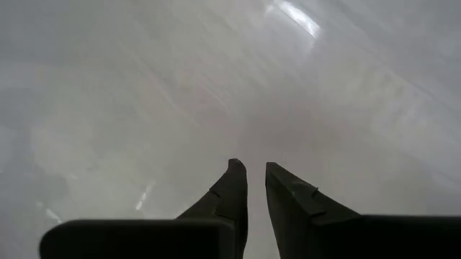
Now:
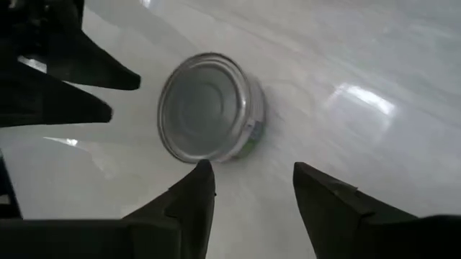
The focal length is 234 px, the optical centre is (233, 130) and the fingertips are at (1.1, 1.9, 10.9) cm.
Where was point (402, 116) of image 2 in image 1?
[325, 38]
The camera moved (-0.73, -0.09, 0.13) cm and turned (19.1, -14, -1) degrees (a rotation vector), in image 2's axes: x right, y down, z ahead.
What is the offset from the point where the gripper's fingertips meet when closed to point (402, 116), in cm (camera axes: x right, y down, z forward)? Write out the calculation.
Same point in image 1: (325, 38)
Lens distortion: small, but the parallax is too slight for a reliable depth
Estimated depth ≈ 13.5 cm
Right of the camera ≈ 9.9 cm
Down from the camera ≈ -0.8 cm
Offset = (right, down, depth) - fingertips = (9.9, -0.8, 13.5) - (1.1, 1.9, 10.9) = (8.8, -2.7, 2.6) cm
If I closed now, would that point be between the fingertips? no
